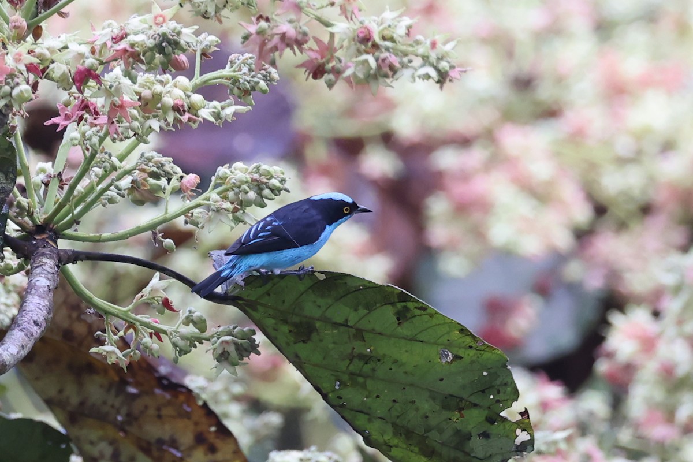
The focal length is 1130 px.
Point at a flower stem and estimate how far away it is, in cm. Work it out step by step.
Location: (143, 226)
Opposite edges: (62, 237), (231, 187)
Size in the image = √((231 − 62)² + (237 − 187)²) = 176 px
Actual size ≈ 9.9 cm
Distance = focal length × actual size / size in the image = 1130 × 9.9 / 176 = 63.6 cm
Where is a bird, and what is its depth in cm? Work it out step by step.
Location: (283, 238)
Opposite edges: (192, 289), (353, 200)
Size in the image = √((353 − 192)² + (289 − 200)²) = 184 px
Actual size ≈ 12.5 cm
Distance = focal length × actual size / size in the image = 1130 × 12.5 / 184 = 76.8 cm
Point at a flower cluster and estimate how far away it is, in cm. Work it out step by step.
Location: (135, 78)
Opposite edges: (6, 72), (276, 80)
Size in the image = √((276 − 6)² + (80 − 72)²) = 270 px
Actual size ≈ 14.5 cm
Distance = focal length × actual size / size in the image = 1130 × 14.5 / 270 = 60.7 cm
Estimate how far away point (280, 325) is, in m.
0.688
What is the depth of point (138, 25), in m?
0.606
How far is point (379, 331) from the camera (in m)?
0.679
